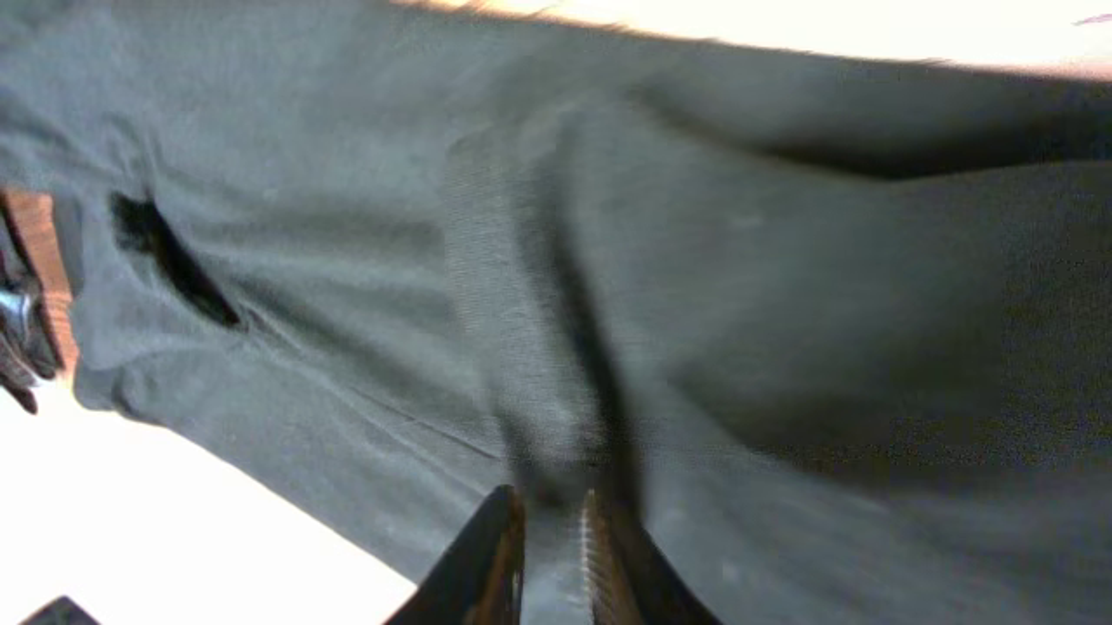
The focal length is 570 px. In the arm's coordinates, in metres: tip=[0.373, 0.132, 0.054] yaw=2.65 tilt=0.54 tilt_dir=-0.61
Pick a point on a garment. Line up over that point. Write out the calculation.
Garment: at (480, 252)
Spot straight below the gripper: (659, 391)
Gap right in the image ~ -0.050 m
Gap up in the image ~ 0.029 m
Image right, in the arm's axes = (cos(yaw), sin(yaw)) = (cos(2.65), sin(2.65)) = (-0.882, 0.472)
Image up, in the arm's axes = (-sin(yaw), cos(yaw)) = (-0.472, -0.882)
Move = gap right * image right + gap up * image up = -0.050 * (-0.882, 0.472) + 0.029 * (-0.472, -0.882) = (0.030, -0.049) m
Goal = tip + move = (0.373, 0.132) + (0.030, -0.049) = (0.403, 0.083) m
Length of the move = sqrt(0.030**2 + (-0.049)**2) = 0.057 m
Already lined up (within 0.02 m)? 0.057 >= 0.02, so no
